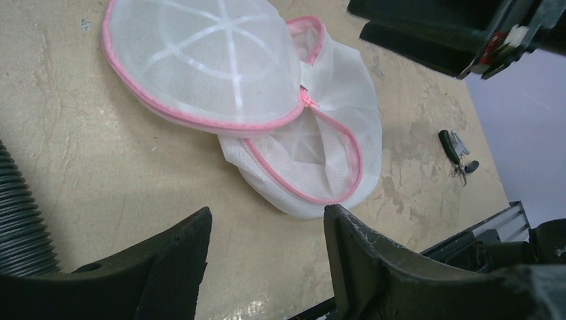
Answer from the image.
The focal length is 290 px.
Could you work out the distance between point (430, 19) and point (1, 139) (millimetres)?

235

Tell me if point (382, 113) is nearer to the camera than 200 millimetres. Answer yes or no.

no

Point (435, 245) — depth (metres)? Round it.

0.37

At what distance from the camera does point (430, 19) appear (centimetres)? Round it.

15

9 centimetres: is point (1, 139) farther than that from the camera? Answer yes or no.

yes

